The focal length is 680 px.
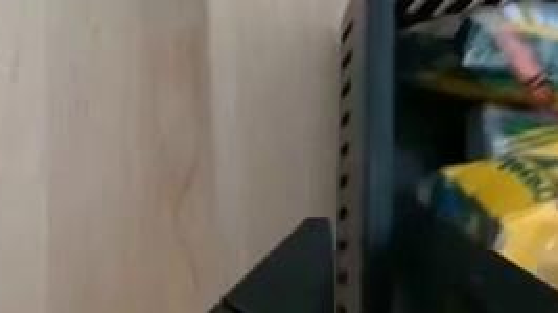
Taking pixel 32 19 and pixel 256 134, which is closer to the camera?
pixel 256 134

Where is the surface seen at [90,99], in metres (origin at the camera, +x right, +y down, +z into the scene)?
(-0.080, -0.025, 0.294)

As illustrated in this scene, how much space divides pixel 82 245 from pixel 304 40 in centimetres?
16.2

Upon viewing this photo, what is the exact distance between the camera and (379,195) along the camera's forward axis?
4.35 inches

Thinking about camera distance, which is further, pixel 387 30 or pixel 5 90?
pixel 5 90

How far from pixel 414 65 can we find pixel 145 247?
0.567ft

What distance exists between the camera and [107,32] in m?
0.300

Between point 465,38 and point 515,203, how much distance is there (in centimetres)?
3.8

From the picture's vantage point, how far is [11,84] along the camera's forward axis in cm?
28.6

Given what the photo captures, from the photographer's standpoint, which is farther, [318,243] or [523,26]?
[523,26]

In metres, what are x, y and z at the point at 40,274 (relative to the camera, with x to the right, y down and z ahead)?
(-0.096, 0.047, 0.279)

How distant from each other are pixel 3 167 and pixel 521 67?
0.704ft

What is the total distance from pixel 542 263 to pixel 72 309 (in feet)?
0.674

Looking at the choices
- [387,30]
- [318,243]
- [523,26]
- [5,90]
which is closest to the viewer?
[318,243]

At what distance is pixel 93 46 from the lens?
0.975 ft

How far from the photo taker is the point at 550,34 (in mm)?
148

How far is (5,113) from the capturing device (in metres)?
0.284

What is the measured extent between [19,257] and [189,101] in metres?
0.095

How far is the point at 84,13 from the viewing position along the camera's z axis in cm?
29.8

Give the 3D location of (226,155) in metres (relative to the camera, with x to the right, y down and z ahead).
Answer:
(-0.012, 0.000, 0.156)

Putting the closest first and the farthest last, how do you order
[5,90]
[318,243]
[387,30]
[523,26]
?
[318,243] < [387,30] < [523,26] < [5,90]

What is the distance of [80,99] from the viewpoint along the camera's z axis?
29.3 cm

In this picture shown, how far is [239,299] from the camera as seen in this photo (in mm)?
76
